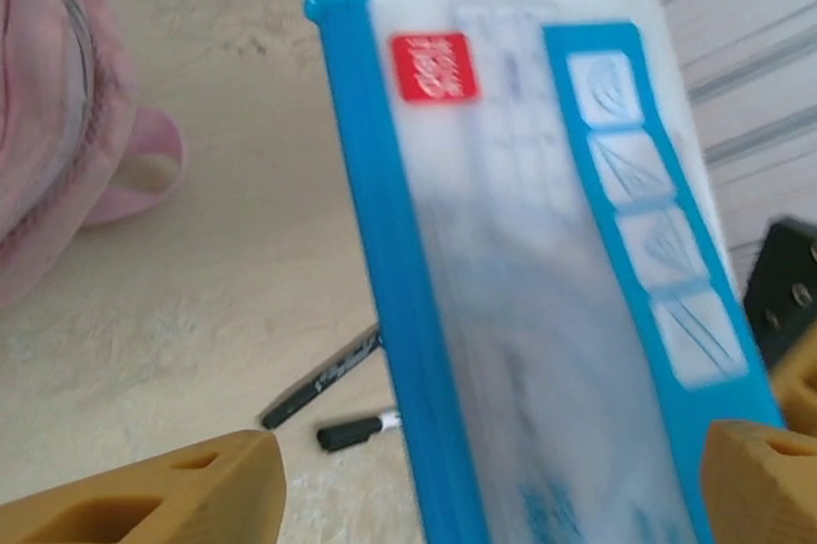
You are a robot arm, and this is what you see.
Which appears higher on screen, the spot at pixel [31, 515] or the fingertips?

The fingertips are higher in the frame.

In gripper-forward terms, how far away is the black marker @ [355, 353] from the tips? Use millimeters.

219 mm.

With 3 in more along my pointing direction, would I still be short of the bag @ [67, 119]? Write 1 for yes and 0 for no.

1

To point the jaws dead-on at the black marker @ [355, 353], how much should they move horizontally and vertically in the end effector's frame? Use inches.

Go 3.0 in left and 5.9 in down.

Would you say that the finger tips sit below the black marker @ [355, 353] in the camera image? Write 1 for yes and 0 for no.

1.

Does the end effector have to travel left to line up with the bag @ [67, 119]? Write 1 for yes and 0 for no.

1

